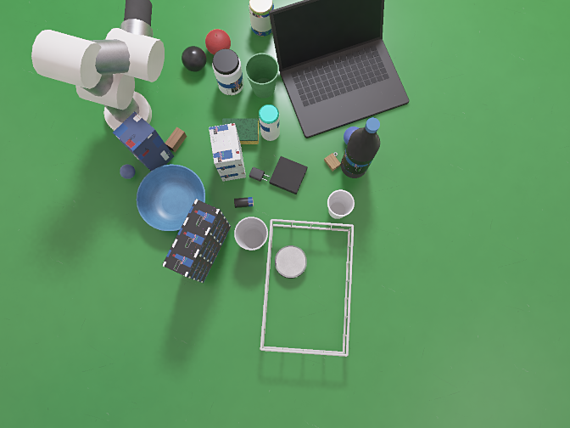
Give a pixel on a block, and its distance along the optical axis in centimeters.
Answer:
(176, 139), 132.9 centimeters

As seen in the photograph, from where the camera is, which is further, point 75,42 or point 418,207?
point 418,207

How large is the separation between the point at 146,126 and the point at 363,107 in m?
0.601

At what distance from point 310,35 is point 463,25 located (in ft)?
1.597

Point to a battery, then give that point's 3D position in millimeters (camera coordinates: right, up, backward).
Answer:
(243,202), at (-111, 31, -1303)

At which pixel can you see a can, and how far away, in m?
(269, 122), 1.236 m

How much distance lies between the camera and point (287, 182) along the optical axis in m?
1.319

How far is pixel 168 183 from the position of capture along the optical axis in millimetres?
1332

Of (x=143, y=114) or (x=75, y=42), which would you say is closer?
(x=75, y=42)

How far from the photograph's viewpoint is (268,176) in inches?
52.43

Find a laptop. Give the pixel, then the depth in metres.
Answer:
[335, 62], 1.399 metres

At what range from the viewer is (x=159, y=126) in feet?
4.509

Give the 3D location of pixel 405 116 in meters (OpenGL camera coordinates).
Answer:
(0.347, 0.279, -1.379)

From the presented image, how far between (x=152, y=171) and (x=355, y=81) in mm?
624

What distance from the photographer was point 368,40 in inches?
55.28

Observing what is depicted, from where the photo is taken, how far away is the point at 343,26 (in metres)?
1.336

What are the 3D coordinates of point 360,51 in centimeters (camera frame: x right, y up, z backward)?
(21.9, 47.4, -140.6)

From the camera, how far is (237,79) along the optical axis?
51.85 inches

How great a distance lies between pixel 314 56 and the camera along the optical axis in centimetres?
138.8

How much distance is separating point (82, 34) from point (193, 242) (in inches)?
30.97
